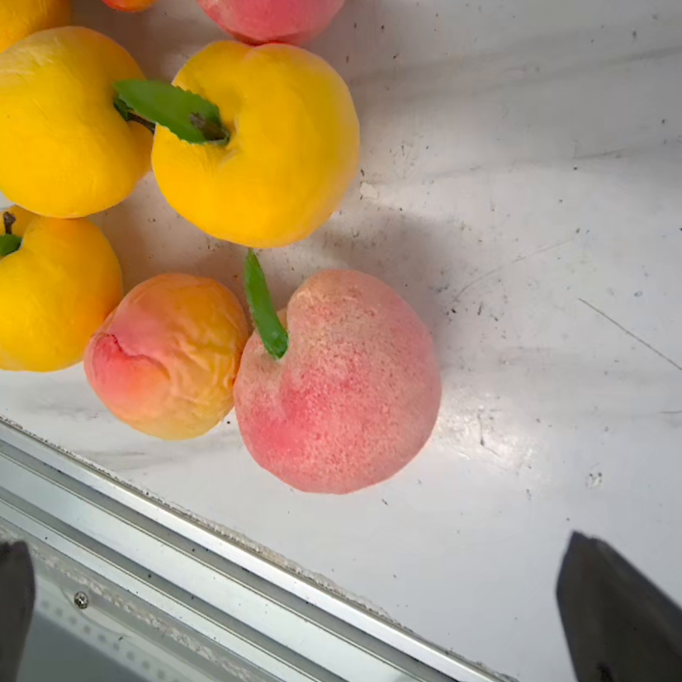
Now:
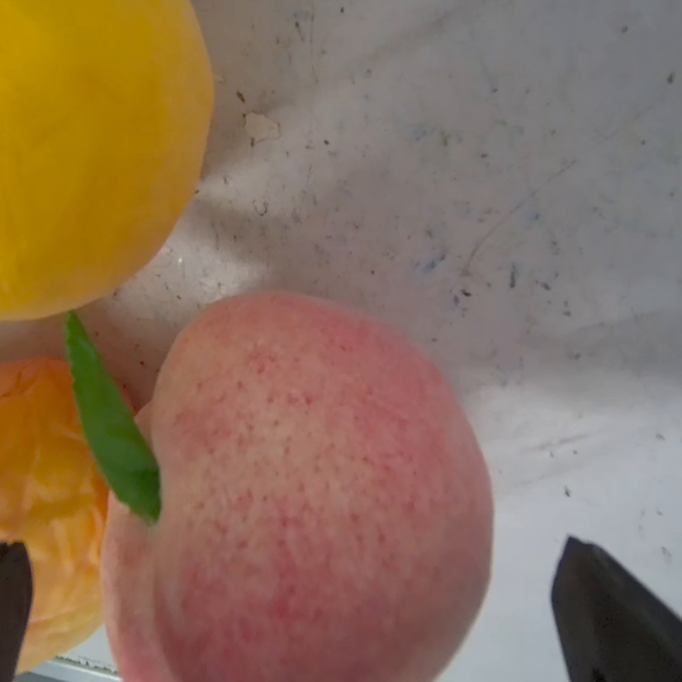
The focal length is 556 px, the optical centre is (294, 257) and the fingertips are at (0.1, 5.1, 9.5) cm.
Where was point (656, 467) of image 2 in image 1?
[533, 438]
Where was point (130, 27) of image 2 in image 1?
[342, 140]
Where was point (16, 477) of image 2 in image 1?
[202, 325]
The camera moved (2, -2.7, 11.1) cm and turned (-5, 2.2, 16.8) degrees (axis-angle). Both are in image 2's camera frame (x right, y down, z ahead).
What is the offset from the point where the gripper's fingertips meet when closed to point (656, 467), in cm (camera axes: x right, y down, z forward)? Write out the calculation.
Match in image 1: (533, 438)
Lens distortion: small
Without the rotation = (533, 438) rotated by (5, -2.2, -16.8) degrees = (538, 314)
Disparity in y = 314 - 467 = -153 px
Pixels from centre = 314 - 257 = 57 px
Depth = (focal length × move down - pixels from centre × move ahead) / disparity = (556 × (-2.7) - 57 × 11.1) / (-153) = (-1501.2 - 632.7) / (-153) = -2133.9 / (-153) = 13.9 cm
Right of the camera ≈ 9.1 cm
Down from the camera ≈ 4.9 cm
From the fingertips = (right, down, depth) - fingertips = (9.1, 4.9, 13.9) - (0.1, 5.1, 9.5) = (9.0, -0.2, 4.4) cm
If I closed now, would that point be between the fingertips? no
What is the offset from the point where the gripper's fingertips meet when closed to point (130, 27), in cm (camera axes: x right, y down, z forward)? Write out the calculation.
Match in image 1: (342, 140)
Lens distortion: small
Without the rotation = (342, 140) rotated by (5, -2.2, -16.8) degrees = (278, 83)
Disparity in x = 278 - 130 = 148 px
Pixels from centre = 278 - 294 = -16 px
Depth = (focal length × move right - pixels from centre × move ahead) / disparity = (556 × 2 - (-16) × 11.1) / 148 = (1112 - (-177.6)) / 148 = 1289.6 / 148 = 8.7 cm
Right of the camera ≈ -2.6 cm
Down from the camera ≈ -3.4 cm
From the fingertips = (right, down, depth) - fingertips = (-2.6, -3.4, 8.7) - (0.1, 5.1, 9.5) = (-2.7, -8.5, -0.8) cm
If I closed now, would that point be between the fingertips? no
